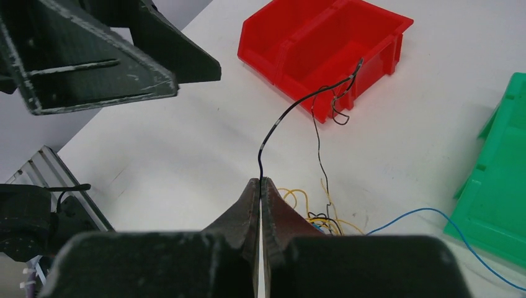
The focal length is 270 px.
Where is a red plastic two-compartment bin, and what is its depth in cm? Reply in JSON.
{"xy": [307, 37], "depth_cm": 41.9}
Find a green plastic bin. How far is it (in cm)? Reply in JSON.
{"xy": [501, 213], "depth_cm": 29.0}
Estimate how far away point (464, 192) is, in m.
0.253
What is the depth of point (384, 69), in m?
0.415
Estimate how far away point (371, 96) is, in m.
0.417
